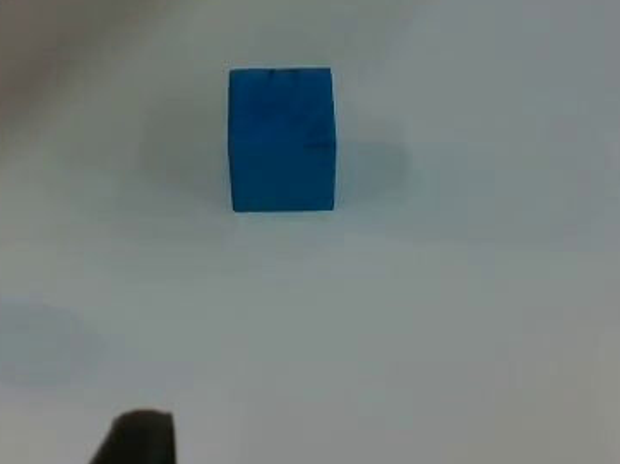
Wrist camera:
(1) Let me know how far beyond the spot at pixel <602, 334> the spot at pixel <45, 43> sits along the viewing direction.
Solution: 4.5 in
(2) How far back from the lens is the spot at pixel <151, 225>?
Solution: 19.7 in
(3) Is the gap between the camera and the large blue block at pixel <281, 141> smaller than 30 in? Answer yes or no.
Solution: yes
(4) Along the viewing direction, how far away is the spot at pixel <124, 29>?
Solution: 23.2 in
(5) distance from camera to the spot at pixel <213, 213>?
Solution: 19.9 in
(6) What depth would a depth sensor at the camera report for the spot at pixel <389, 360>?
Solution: 17.9 in
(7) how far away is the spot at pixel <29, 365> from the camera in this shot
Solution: 17.7 in
